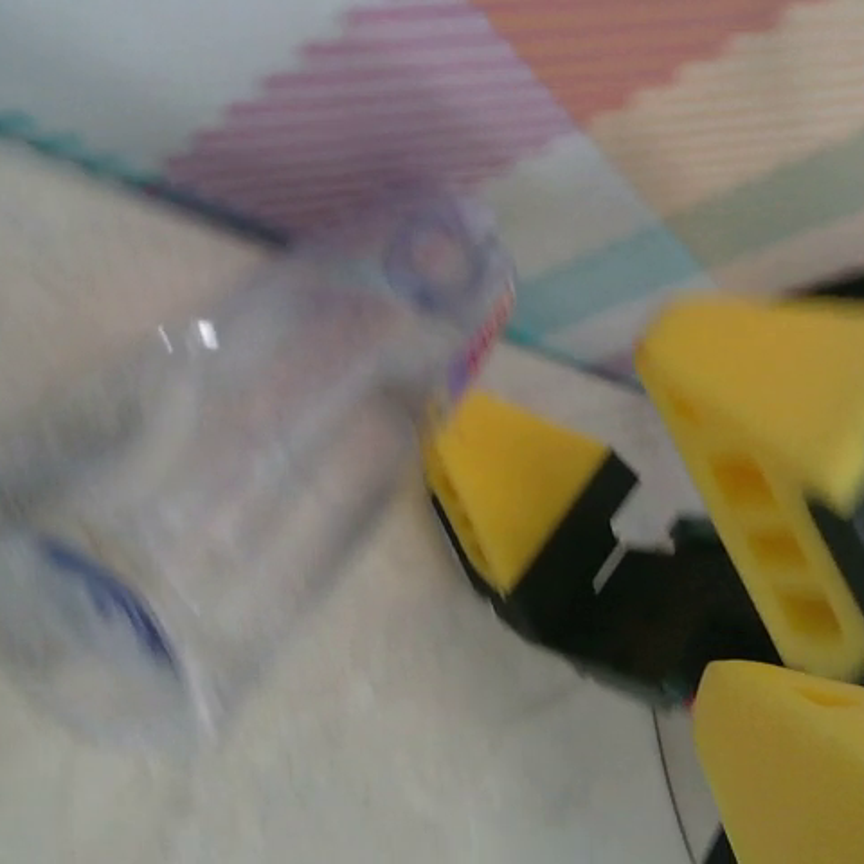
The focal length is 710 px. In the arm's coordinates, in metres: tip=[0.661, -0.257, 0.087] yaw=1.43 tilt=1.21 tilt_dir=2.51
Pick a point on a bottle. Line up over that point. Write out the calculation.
Bottle: at (141, 539)
Going straight down, the gripper lands at: (96, 735)
Gap right in the image: about 0.002 m
Gap up in the image: about 0.037 m
Image right, in the arm's axes = (cos(yaw), sin(yaw)) = (cos(1.43), sin(1.43)) = (0.140, 0.990)
Image up, in the arm's axes = (-sin(yaw), cos(yaw)) = (-0.990, 0.140)
Move = gap right * image right + gap up * image up = 0.002 * (0.140, 0.990) + 0.037 * (-0.990, 0.140) = (-0.036, 0.007) m
Target = tip + move = (0.661, -0.257) + (-0.036, 0.007) = (0.625, -0.250) m
Length of the move = sqrt((-0.036)^2 + 0.007^2) = 0.037 m
Lined up to begin with (within 0.02 m)? 0.037 >= 0.02, so no
